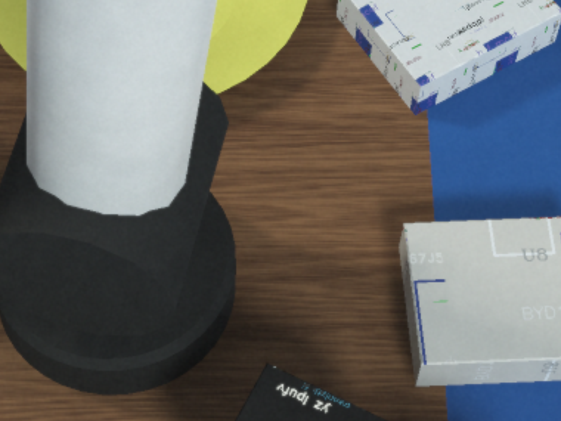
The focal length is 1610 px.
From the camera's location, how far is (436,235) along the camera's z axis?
75.2 centimetres

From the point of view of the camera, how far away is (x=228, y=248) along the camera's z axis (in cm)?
73.5

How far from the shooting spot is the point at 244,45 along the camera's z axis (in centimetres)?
81.8

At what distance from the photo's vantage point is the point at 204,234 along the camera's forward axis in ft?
2.420

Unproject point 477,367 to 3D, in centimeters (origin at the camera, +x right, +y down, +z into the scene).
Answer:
(8.8, 7.0, 72.6)

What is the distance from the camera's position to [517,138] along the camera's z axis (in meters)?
0.811

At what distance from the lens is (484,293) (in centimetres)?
73.9

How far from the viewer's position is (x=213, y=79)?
804mm

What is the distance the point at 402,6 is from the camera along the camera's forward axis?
0.815 meters

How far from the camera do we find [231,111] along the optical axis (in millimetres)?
813
